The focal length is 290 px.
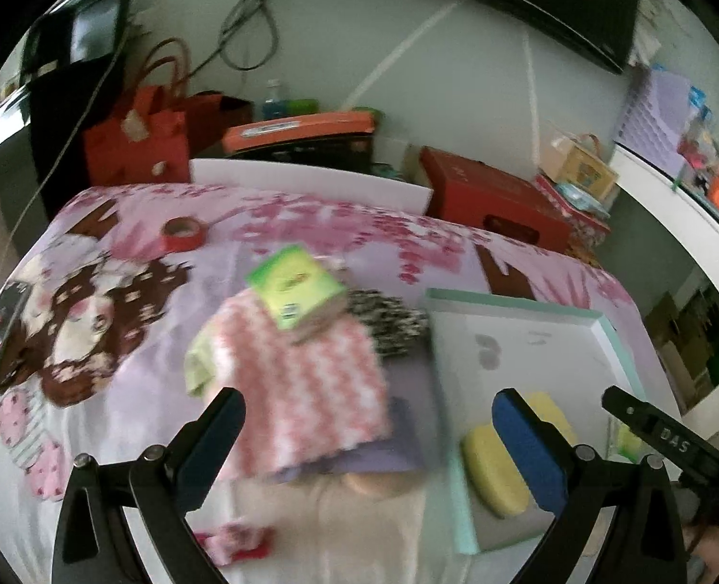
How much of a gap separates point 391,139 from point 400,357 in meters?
0.595

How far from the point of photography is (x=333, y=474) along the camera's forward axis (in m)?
0.163

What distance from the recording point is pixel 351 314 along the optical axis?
198 millimetres

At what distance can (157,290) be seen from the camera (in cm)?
23.8

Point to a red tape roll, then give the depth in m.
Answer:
(184, 233), 0.304 m

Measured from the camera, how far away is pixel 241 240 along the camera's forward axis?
0.315 m

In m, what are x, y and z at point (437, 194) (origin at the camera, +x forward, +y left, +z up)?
(0.528, -0.147, 0.188)

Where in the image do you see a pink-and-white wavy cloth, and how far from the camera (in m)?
(306, 388), 0.161 m

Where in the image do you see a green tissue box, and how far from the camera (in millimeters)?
(297,289), 185 millimeters

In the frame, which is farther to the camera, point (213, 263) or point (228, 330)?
point (213, 263)

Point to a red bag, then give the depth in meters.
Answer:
(138,145), 0.378 meters

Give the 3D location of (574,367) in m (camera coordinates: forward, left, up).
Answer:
(0.266, -0.249, -0.084)

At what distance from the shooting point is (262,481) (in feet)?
0.491

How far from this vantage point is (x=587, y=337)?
307mm

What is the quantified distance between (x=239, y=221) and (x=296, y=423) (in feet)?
0.928

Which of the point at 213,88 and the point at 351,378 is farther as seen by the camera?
the point at 213,88

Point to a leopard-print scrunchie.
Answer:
[392, 320]

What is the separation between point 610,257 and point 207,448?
1319mm

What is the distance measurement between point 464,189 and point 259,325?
17.63 inches

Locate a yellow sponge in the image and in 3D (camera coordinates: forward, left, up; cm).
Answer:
[495, 470], at (15.0, -8.8, -11.5)

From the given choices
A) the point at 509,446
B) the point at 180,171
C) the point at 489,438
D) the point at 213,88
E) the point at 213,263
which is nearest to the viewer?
the point at 509,446

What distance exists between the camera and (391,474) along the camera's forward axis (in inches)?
6.07

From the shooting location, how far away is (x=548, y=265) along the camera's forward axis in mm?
418
